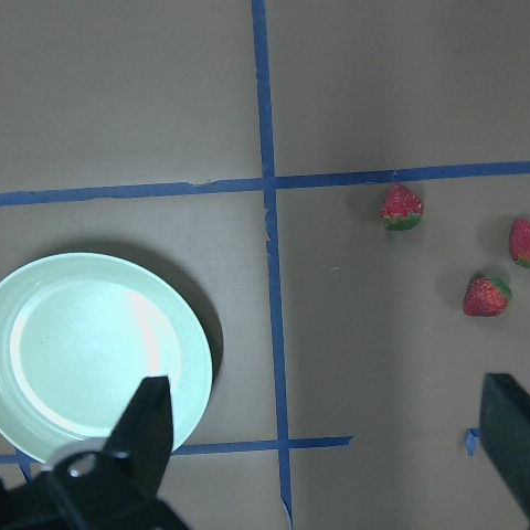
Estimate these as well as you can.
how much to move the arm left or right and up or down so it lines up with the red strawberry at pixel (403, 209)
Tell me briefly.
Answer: Just 69 mm to the right and 31 mm up.
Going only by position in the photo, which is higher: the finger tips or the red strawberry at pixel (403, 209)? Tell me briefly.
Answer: The red strawberry at pixel (403, 209) is higher in the photo.
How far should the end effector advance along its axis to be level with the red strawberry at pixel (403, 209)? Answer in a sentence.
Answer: The red strawberry at pixel (403, 209) is 238 mm ahead.
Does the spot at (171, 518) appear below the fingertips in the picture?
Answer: Yes.
